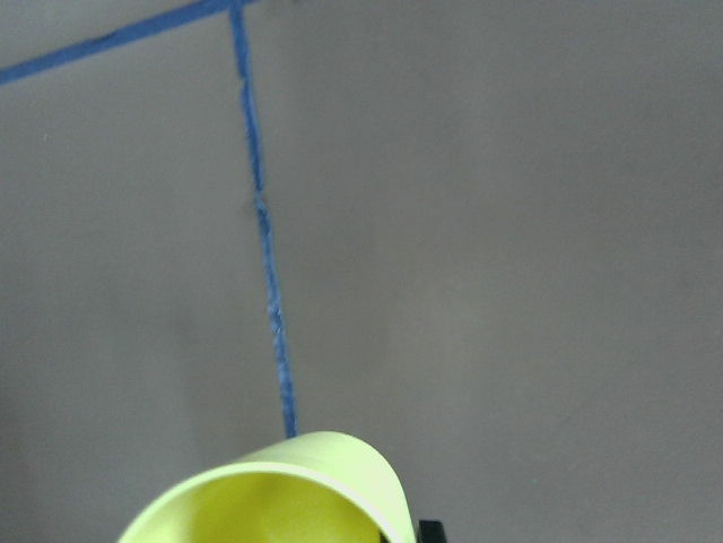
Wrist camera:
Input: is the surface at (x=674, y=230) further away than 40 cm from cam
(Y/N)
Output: N
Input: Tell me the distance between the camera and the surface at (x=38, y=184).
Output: Around 36.5 cm.
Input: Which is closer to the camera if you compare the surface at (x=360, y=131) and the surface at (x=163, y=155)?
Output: The nearer one is the surface at (x=360, y=131).
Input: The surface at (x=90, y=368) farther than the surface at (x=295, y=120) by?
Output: Roughly 8.9 cm farther from the camera.
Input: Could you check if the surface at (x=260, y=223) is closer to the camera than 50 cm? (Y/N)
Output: Y
